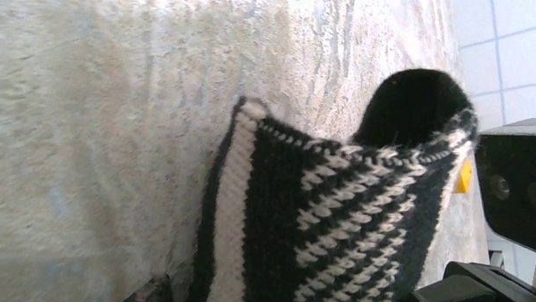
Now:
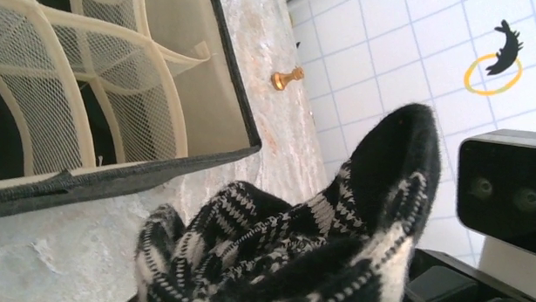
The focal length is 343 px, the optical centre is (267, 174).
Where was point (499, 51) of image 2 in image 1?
out of view
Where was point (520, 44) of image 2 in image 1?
out of view
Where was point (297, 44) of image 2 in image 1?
out of view
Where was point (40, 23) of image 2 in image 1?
out of view
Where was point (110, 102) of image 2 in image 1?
out of view
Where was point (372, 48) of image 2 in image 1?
out of view
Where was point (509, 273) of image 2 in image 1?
out of view
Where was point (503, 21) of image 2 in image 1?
out of view
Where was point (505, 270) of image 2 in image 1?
out of view
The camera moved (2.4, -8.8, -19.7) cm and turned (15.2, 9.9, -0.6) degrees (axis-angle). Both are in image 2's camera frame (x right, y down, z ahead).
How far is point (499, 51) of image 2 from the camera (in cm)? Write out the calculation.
Same point in image 1: out of view, so can't triangulate
Depth by eye ≈ 54.8 cm
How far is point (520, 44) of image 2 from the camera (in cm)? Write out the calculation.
Same point in image 1: out of view, so can't triangulate
Depth by eye ≈ 53.4 cm
